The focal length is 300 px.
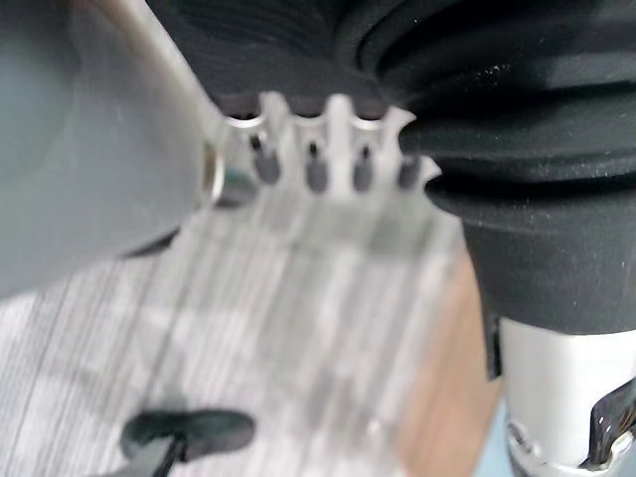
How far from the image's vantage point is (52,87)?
92mm

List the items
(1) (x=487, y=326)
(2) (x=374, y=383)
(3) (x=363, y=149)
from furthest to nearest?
1. (2) (x=374, y=383)
2. (3) (x=363, y=149)
3. (1) (x=487, y=326)

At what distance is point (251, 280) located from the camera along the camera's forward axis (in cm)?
47.6

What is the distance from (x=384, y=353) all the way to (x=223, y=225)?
35.7 cm

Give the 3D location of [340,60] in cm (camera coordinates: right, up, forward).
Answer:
(0.3, 4.7, 7.5)

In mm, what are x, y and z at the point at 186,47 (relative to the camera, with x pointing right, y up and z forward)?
(-36, 51, 77)

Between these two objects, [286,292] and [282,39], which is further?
[286,292]

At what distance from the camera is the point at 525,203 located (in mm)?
58

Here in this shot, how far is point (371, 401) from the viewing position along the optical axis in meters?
0.546

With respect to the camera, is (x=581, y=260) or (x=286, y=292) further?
(x=286, y=292)

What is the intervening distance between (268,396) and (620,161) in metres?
0.540

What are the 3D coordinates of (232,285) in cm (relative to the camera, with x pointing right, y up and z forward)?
(-14.9, -6.1, 47.0)

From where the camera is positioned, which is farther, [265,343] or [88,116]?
[265,343]

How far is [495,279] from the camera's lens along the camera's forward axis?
3.09 inches

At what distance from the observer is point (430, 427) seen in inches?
20.45

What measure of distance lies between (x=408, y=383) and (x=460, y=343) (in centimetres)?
12.3

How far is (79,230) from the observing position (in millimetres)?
117

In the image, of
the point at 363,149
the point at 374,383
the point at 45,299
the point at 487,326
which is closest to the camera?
the point at 487,326

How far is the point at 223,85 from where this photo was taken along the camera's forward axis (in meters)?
0.093

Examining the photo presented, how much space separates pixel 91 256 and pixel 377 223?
0.436 m

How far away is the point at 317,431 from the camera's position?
527mm

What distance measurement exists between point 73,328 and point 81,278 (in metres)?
0.071

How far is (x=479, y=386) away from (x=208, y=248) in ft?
1.526
